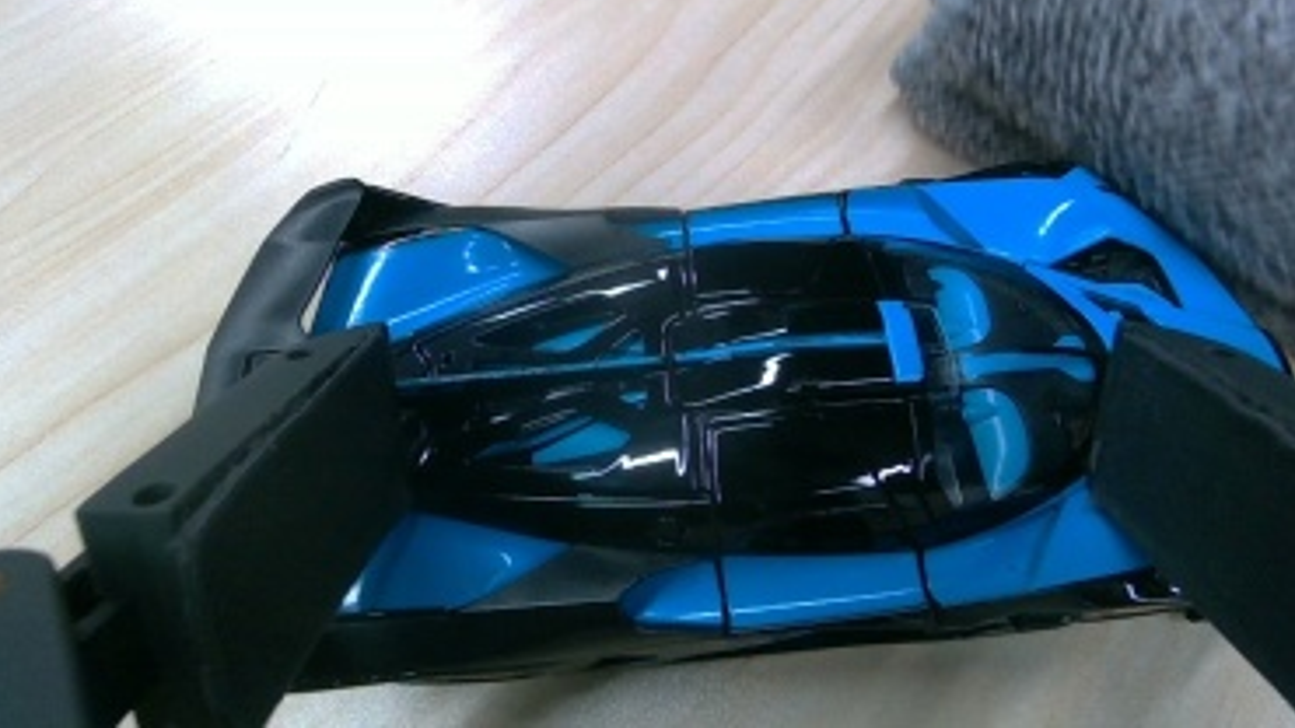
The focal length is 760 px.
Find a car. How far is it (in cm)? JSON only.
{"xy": [750, 400], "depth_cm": 9.4}
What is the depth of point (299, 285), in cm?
9.3
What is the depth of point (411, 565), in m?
0.082
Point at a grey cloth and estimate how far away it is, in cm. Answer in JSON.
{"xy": [1174, 40], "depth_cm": 12.1}
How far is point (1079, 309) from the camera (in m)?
0.104
